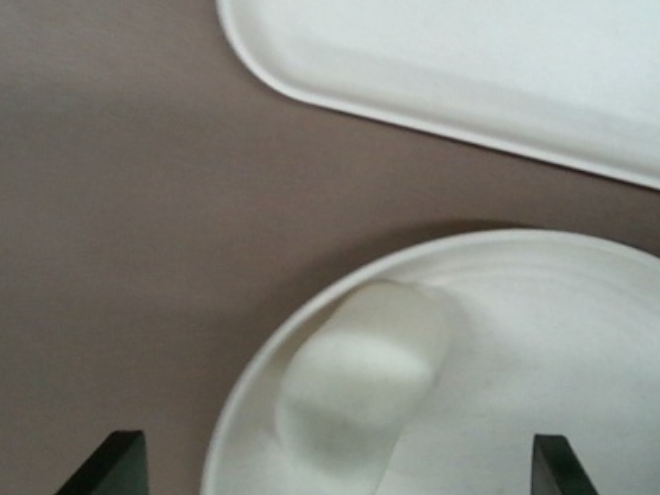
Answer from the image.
The camera sees the small pale bun at <360, 379> at a depth of 7.9 in.
The z-distance from the camera to the surface at <93, 174> is 8.7 in.
Measured in 3D, the distance from the surface at <488, 237> to the plate at <578, 402> is 2.8 in.
From the viewpoint of this photo, the surface at <351, 269> is 8.7 in away.
As far as I can tell, the surface at <534, 54> is 7.9 in from the camera.
The range from the camera to the surface at <488, 237> is 7.7 in.
